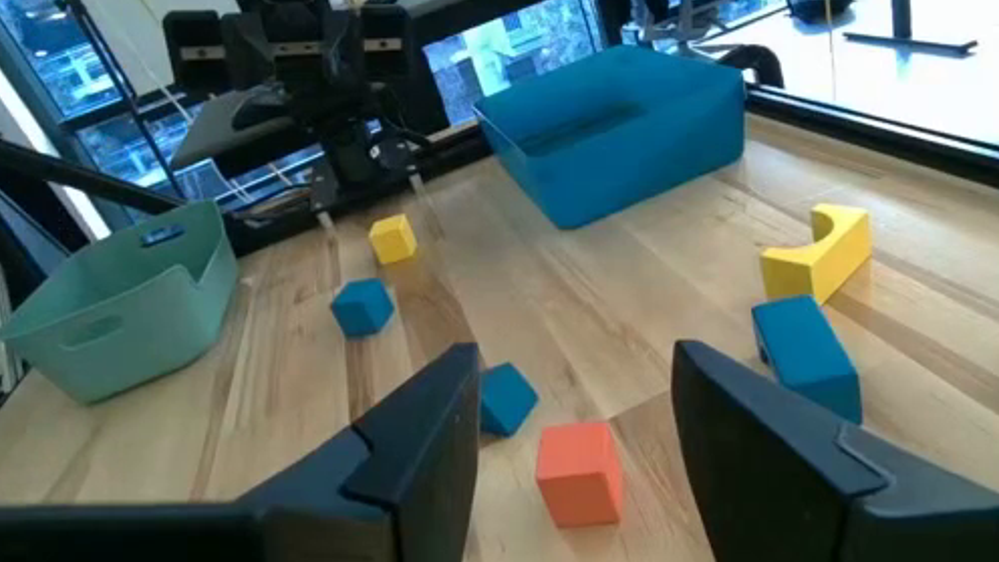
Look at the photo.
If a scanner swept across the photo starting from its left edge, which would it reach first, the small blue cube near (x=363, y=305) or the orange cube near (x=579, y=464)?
the small blue cube
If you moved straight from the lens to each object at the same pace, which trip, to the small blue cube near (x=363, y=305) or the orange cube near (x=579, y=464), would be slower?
the small blue cube
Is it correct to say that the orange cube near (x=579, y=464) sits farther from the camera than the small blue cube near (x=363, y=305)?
no
